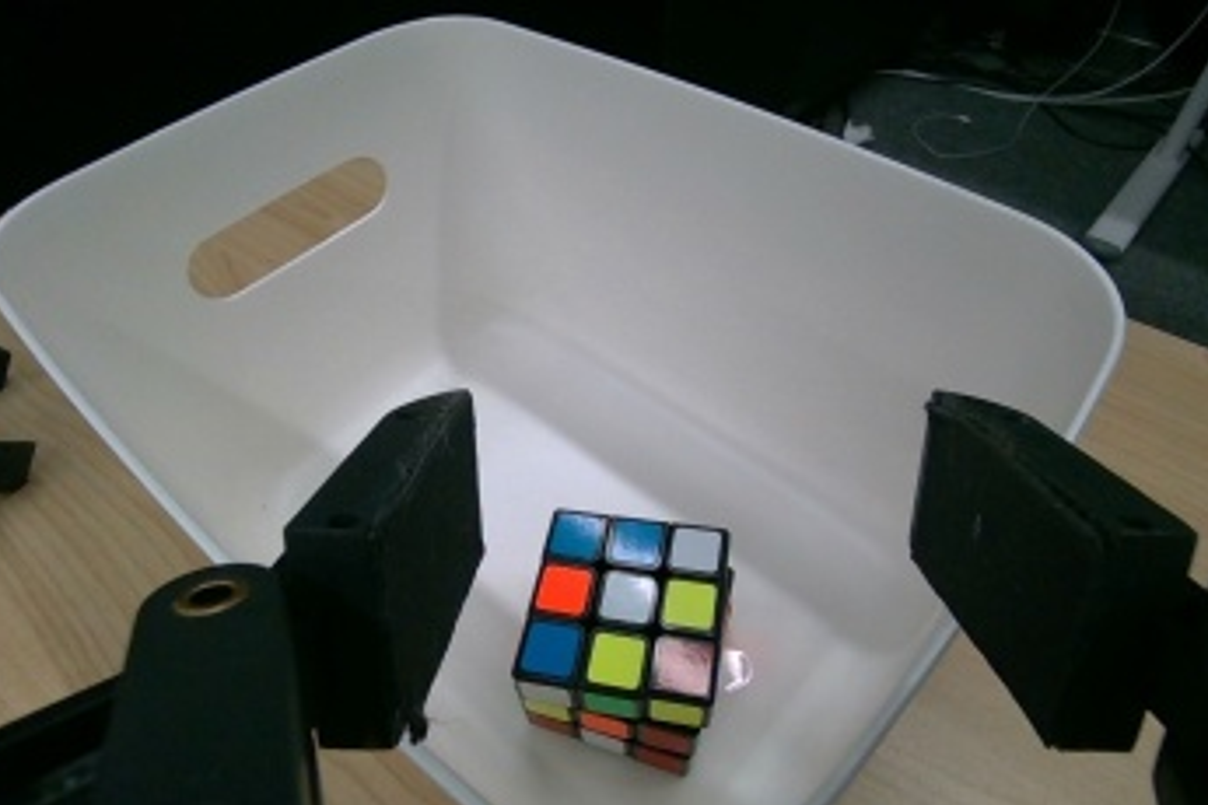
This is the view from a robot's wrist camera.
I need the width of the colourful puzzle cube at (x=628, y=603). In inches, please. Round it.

Maybe 2 inches.

